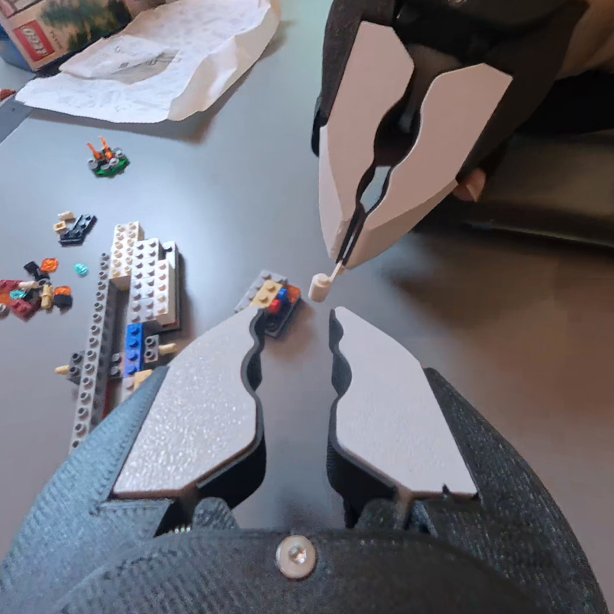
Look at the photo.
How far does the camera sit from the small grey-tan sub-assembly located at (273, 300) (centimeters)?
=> About 17.9 centimeters
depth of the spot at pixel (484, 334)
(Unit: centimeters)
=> About 18.0 centimeters
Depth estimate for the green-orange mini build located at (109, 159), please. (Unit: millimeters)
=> About 285 millimeters
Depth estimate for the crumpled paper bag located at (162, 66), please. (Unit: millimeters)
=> About 387 millimeters
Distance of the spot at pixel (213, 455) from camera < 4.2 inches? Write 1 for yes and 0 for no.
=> 1
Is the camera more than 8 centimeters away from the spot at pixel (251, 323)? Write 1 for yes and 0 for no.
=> 1
